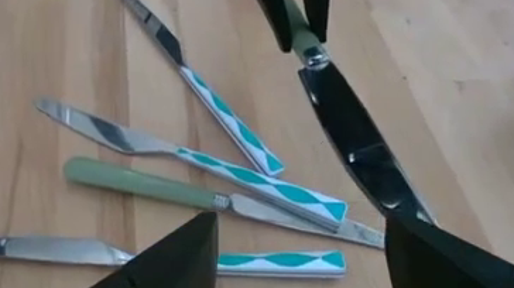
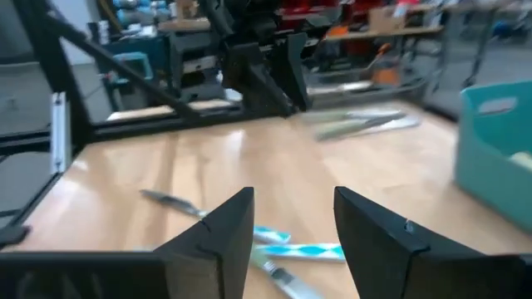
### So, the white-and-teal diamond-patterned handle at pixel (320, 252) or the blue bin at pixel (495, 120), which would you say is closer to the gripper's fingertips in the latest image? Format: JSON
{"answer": "white-and-teal diamond-patterned handle"}

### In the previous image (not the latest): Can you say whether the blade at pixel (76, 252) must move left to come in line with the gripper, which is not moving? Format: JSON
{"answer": false}

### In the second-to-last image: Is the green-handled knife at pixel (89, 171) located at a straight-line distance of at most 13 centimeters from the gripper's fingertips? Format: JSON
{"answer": false}

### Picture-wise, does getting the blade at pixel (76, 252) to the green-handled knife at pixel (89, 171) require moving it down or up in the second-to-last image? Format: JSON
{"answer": "up"}

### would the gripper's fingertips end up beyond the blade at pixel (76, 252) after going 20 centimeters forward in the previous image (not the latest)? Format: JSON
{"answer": true}

